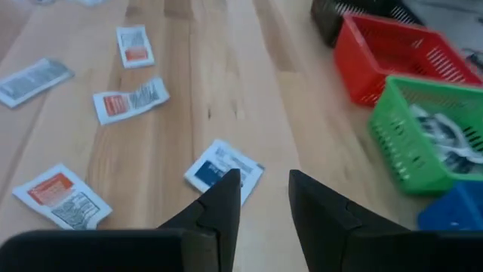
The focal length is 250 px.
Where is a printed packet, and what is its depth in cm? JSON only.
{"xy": [118, 105], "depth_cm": 21.5}
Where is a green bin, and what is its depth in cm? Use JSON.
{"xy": [423, 176], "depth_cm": 19.8}
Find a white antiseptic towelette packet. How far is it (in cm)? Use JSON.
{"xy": [47, 72], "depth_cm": 21.9}
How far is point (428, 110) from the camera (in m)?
0.28
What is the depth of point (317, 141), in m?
0.25
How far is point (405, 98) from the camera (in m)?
0.26
